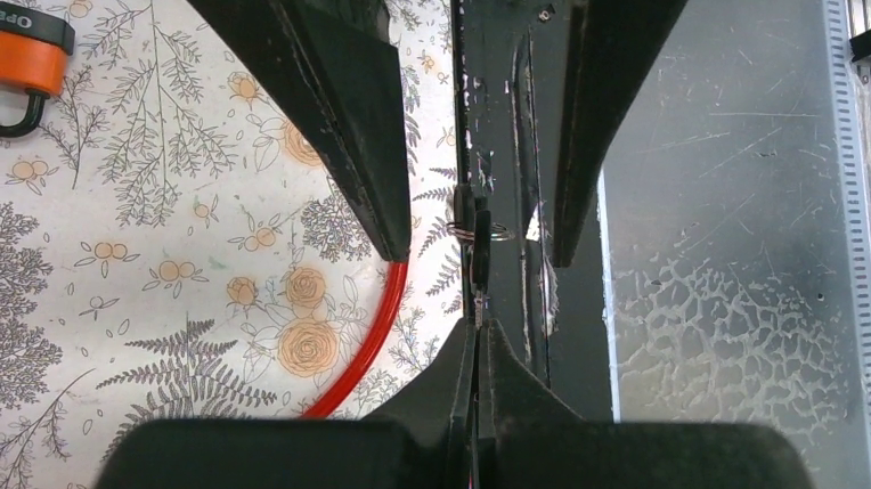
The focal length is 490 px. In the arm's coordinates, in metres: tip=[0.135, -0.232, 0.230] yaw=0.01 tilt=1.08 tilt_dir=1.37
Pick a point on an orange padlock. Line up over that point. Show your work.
Orange padlock: at (32, 58)
Where the gripper would land: (373, 338)
Offset right in the picture ≈ -0.200 m
Offset up in the picture ≈ 0.154 m
Picture right, in the arm's axes = (cos(yaw), sin(yaw)) = (cos(0.01), sin(0.01)) = (1.000, 0.010)
Picture up, in the arm's axes = (-sin(yaw), cos(yaw)) = (-0.010, 1.000)
Move = offset right · picture right + offset up · picture up = -0.200 · (1.000, 0.010) + 0.154 · (-0.010, 1.000) = (-0.202, 0.152) m
Target = tip + move = (0.135, -0.232) + (-0.202, 0.152) = (-0.067, -0.080) m
Length of the move = √((-0.202)² + 0.152²) = 0.253 m
Lined up to begin with (within 0.02 m)? 0.253 ≥ 0.02, so no
